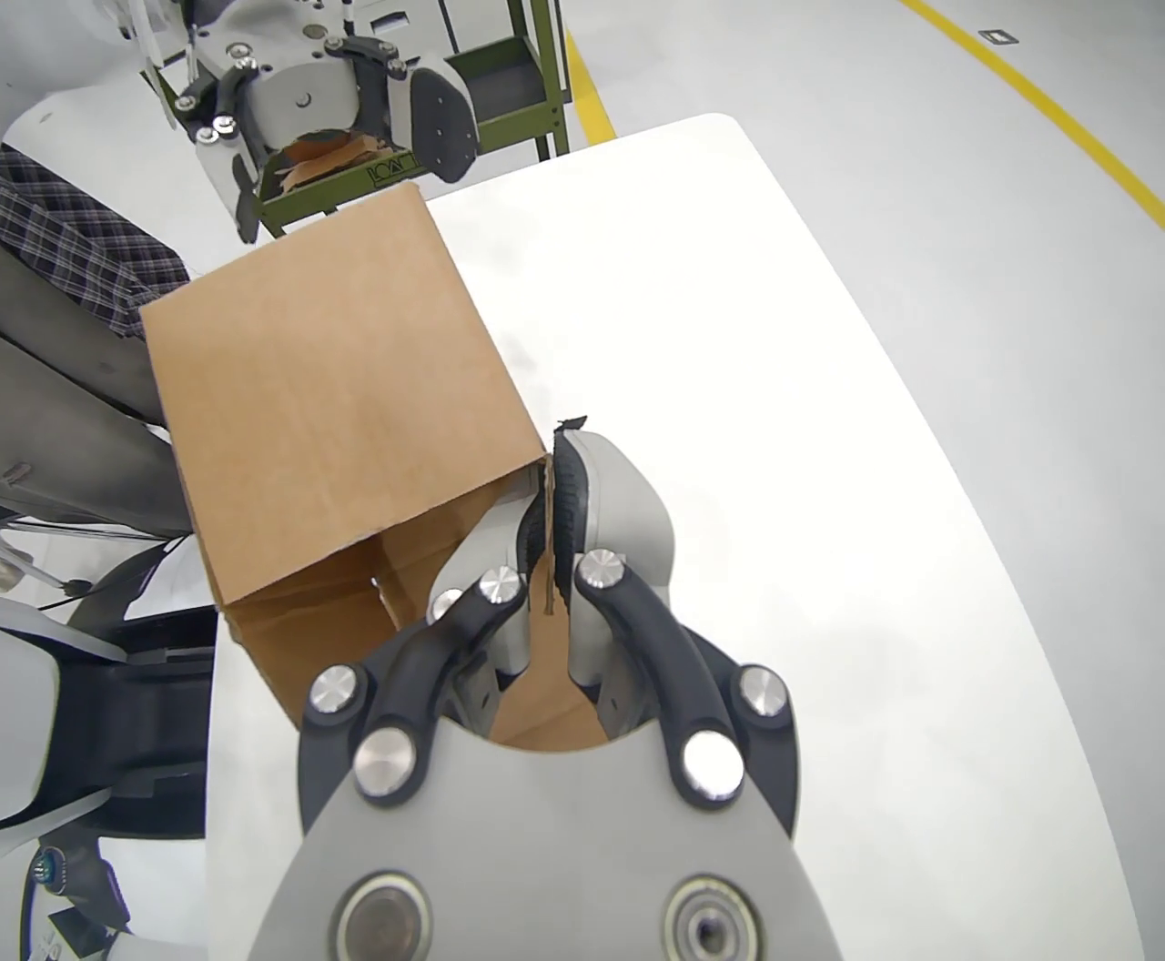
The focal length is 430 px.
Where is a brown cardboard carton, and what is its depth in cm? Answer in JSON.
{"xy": [346, 411], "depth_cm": 10.0}
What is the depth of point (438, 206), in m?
0.504
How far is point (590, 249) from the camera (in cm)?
43.2
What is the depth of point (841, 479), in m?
0.307
